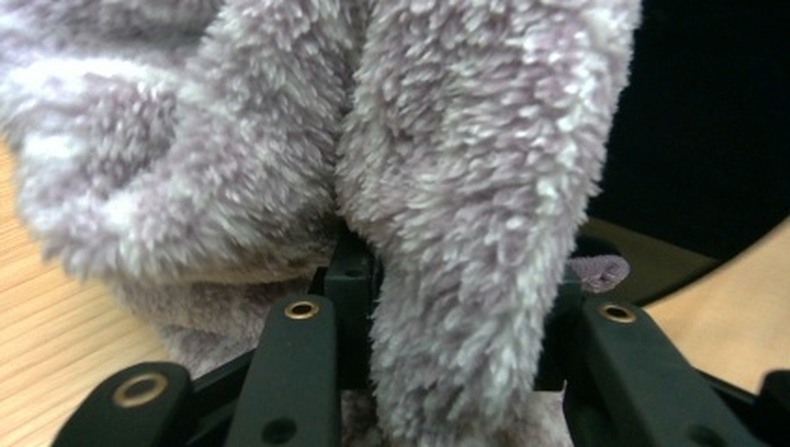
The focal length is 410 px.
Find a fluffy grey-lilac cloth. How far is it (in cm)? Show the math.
Location: (220, 123)
Opposite edges: (28, 223), (578, 223)
Apparent span = 578 - 28 = 550 px
True span: about 10.2 cm
Depth = focal length * true span / apparent span = 410 * 10.2 / 550 = 7.6 cm
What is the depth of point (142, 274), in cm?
8.2
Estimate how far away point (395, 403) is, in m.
0.072
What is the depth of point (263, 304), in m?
0.101
